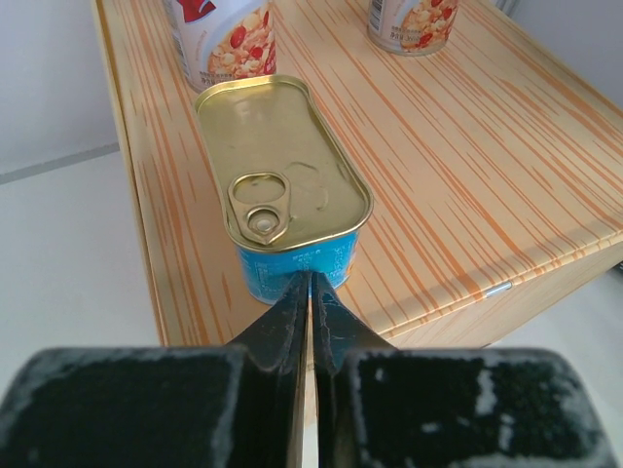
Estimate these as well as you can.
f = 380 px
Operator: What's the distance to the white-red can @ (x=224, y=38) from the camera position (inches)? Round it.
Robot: It's 9 in away.
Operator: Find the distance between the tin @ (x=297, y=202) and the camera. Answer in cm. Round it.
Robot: It's roughly 14 cm from the lens.
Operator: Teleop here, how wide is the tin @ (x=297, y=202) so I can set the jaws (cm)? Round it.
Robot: 5 cm or so.
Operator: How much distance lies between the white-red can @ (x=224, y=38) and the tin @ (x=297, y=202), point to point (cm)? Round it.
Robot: 14 cm or so.
